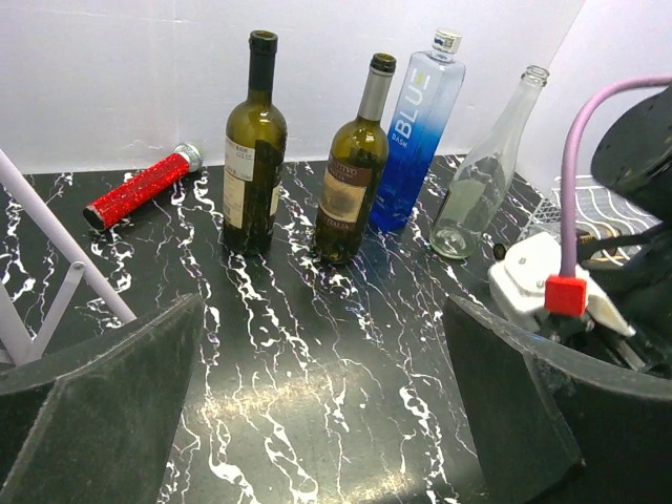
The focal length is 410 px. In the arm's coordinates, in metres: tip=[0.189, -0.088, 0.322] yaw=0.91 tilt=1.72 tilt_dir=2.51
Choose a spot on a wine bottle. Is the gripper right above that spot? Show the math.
Wine bottle: at (358, 156)
Going straight down, the gripper lands: below the picture
Error right in the picture ~ 0.062 m
Error up in the picture ~ 0.355 m
Picture right, in the arm's axes = (cos(yaw), sin(yaw)) = (cos(0.91), sin(0.91)) = (0.614, 0.790)
Picture up, in the arm's axes = (-sin(yaw), cos(yaw)) = (-0.790, 0.614)
Move = error right * picture right + error up * picture up = 0.062 * (0.614, 0.790) + 0.355 * (-0.790, 0.614) = (-0.242, 0.267) m
Goal = tip + move = (0.189, -0.088) + (-0.242, 0.267) = (-0.053, 0.179) m
Distance to move = sqrt((-0.242)**2 + 0.267**2) = 0.360 m
Lined up (within 0.02 m)? 0.360 >= 0.02, so no
